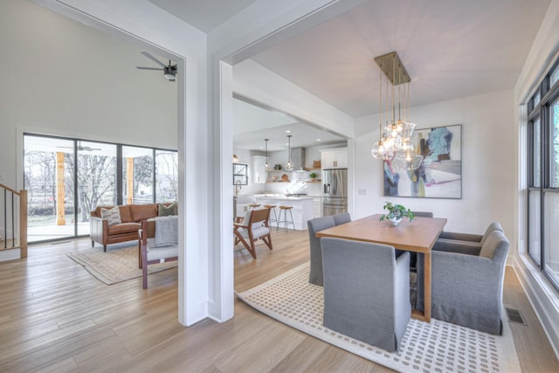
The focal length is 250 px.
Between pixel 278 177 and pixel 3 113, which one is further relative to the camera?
pixel 278 177

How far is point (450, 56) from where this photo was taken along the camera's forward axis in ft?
9.30

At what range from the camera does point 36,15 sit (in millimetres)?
5230

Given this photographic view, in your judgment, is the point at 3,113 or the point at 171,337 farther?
the point at 3,113

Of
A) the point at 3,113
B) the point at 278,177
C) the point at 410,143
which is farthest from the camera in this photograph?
the point at 278,177

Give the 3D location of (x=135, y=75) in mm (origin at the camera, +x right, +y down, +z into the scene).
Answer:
(-3914, -3022, 6844)

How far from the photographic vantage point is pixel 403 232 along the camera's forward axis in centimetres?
253

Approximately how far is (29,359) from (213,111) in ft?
7.57

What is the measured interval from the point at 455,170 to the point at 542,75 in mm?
2089

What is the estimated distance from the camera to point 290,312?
2396 millimetres

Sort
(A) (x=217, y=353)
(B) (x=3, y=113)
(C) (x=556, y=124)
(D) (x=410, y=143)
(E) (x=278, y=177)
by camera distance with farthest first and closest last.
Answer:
1. (E) (x=278, y=177)
2. (B) (x=3, y=113)
3. (D) (x=410, y=143)
4. (C) (x=556, y=124)
5. (A) (x=217, y=353)

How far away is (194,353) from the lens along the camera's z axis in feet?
6.05

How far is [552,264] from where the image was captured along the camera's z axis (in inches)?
93.0

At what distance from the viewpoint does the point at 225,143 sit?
7.43 feet

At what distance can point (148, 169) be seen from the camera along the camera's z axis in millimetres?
7398

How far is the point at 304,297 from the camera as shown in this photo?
2.70 meters

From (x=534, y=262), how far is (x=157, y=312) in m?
4.12

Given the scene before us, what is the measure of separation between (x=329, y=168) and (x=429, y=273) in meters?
5.82

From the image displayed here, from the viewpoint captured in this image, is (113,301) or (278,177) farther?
(278,177)

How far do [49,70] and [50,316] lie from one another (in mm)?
5548

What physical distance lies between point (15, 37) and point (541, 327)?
29.4 ft

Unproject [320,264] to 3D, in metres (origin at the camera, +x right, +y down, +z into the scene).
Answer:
(0.49, 0.93, 3.00)

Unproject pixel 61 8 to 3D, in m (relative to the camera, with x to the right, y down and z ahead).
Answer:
(-1.33, -1.09, 1.53)
